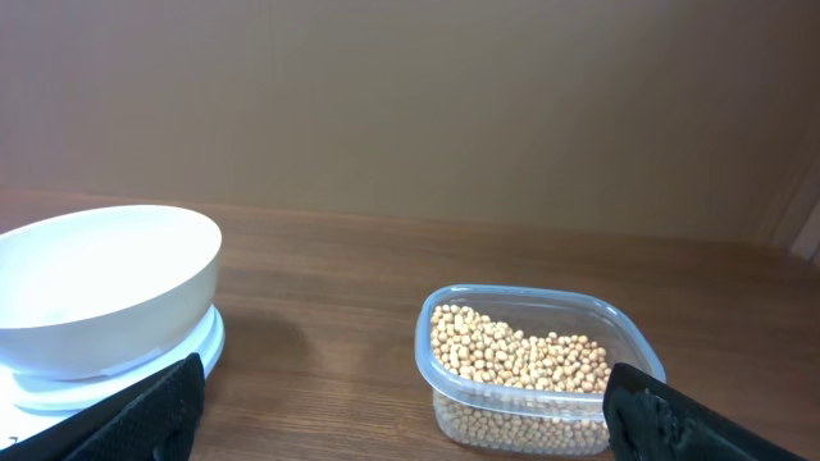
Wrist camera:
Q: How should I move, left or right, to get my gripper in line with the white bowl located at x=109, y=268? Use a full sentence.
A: For alignment with the white bowl located at x=109, y=268, the direction of travel is left.
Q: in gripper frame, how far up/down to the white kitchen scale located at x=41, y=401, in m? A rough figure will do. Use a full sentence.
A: The gripper's vertical error to the white kitchen scale located at x=41, y=401, expressed in its own frame, is 0.14 metres down.
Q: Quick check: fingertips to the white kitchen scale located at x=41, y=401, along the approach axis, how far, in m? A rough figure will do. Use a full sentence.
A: Depth-wise, along the approach, the white kitchen scale located at x=41, y=401 lies in front of the fingers by 0.12 metres.
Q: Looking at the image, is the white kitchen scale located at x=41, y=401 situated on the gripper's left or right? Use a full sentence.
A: Relative to my fingers, the white kitchen scale located at x=41, y=401 is on my left.
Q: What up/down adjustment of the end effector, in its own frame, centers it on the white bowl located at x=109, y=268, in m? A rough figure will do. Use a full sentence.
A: The gripper's vertical error to the white bowl located at x=109, y=268, expressed in its own frame, is 0.11 metres down.
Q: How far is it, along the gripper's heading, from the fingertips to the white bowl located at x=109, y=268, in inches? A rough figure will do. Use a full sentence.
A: The fingertips would draw even with the white bowl located at x=109, y=268 after a forward move of 10 inches.
